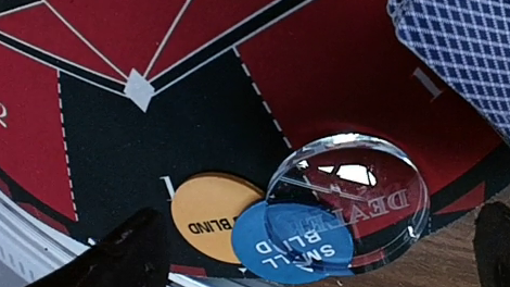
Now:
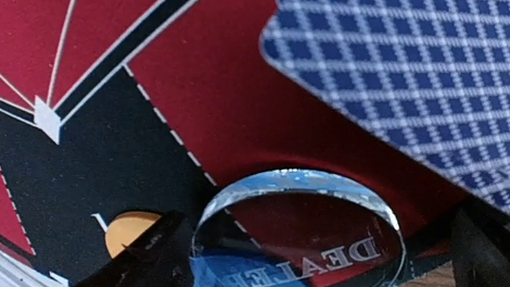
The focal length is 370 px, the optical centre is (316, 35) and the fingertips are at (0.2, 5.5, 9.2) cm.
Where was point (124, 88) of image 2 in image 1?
[227, 66]
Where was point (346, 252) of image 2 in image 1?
[385, 201]
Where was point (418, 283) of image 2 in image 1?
[430, 241]
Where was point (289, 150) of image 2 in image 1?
[352, 120]
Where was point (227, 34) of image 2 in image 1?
[325, 31]
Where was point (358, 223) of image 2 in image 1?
[397, 177]
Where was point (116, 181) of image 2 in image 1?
[198, 144]
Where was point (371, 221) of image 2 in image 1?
[407, 176]
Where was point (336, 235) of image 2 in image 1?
[379, 187]
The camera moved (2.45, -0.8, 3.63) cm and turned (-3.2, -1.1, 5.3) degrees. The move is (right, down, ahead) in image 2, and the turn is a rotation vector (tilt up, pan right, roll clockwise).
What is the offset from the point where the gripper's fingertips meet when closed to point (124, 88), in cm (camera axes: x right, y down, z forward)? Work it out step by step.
In image 1: (227, 66)
Lens distortion: too large to triangulate
Estimated depth ≈ 9.0 cm
Right of the camera ≈ -5.2 cm
Down from the camera ≈ 1.4 cm
From the fingertips = (right, down, depth) − fingertips = (-5.2, 1.4, 9.0) − (0.2, 5.5, 9.2) = (-5.4, -4.1, -0.2) cm
Would the fingertips close on that exact spot? no
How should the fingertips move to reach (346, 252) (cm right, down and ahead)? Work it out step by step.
In image 1: (385, 201)
Lens distortion: too large to triangulate
Estimated depth ≈ 8.6 cm
Right of the camera ≈ 0.8 cm
Down from the camera ≈ 5.8 cm
From the fingertips = (right, down, depth) − fingertips = (0.8, 5.8, 8.6) − (0.2, 5.5, 9.2) = (0.6, 0.3, -0.6) cm
Would the fingertips close on that exact spot? yes
